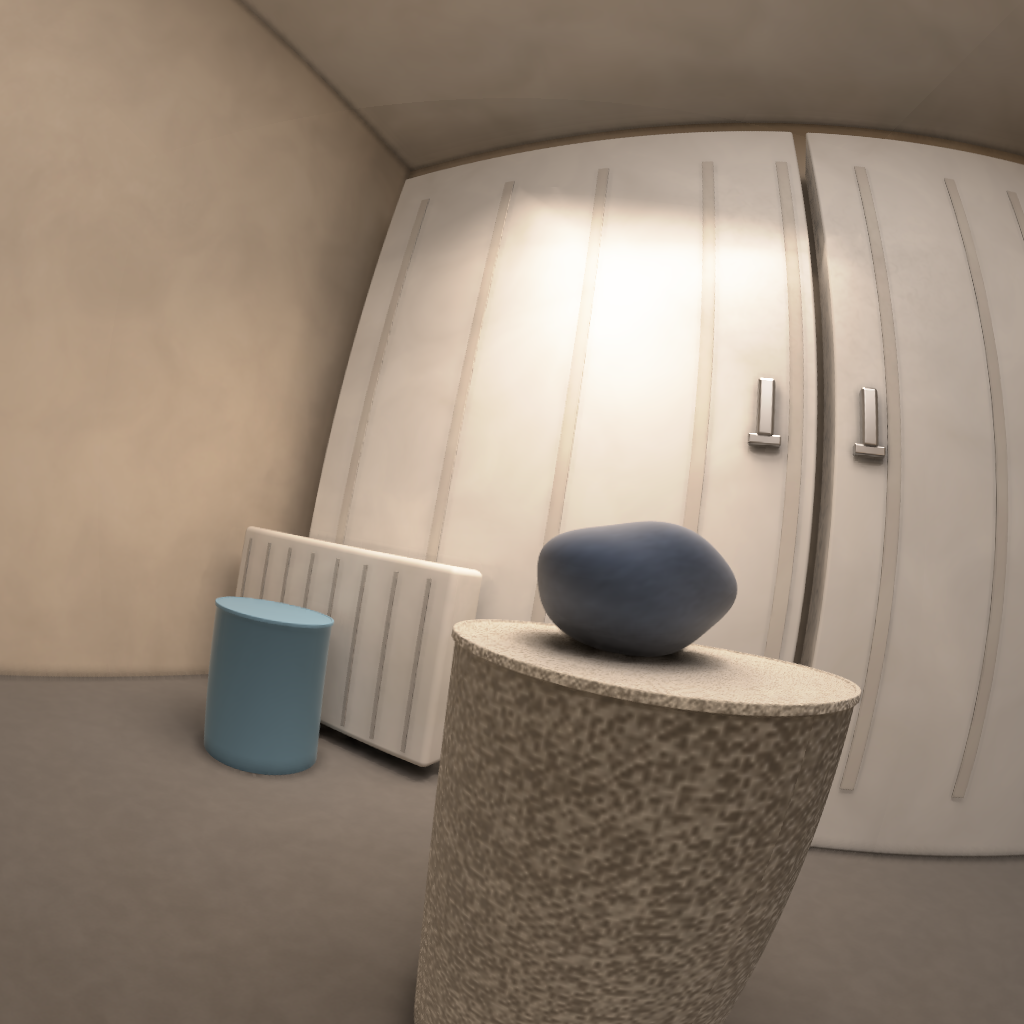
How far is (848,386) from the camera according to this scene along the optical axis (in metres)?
1.19

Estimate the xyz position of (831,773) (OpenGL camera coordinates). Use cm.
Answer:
(28.3, -23.1, -36.6)

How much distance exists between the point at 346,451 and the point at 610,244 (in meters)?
1.17

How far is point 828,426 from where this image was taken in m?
1.31

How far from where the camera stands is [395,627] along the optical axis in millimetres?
1363

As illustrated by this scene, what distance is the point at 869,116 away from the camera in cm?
136.9

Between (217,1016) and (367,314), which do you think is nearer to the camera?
(217,1016)

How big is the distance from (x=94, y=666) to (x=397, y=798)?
1.11 m

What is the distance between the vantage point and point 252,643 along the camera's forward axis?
110.5 centimetres

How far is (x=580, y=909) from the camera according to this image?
1.067 ft

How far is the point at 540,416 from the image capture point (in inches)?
61.01

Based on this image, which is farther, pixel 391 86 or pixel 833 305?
pixel 391 86

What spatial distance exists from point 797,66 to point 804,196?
56.0 centimetres

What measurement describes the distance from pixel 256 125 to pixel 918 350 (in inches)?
95.88

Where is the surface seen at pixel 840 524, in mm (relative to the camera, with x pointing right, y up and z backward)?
(828, -32, -1151)

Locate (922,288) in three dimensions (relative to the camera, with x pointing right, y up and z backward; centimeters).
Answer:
(119.7, 65.2, -111.1)

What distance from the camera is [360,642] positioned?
1403mm

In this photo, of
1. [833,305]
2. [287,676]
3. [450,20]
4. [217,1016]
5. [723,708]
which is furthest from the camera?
[450,20]

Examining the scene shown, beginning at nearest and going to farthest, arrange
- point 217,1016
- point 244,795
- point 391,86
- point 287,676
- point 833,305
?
point 217,1016, point 244,795, point 287,676, point 833,305, point 391,86

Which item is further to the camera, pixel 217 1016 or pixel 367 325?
pixel 367 325

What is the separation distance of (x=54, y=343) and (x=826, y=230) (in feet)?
7.71

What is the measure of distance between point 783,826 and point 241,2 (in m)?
2.81

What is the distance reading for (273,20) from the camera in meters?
1.34
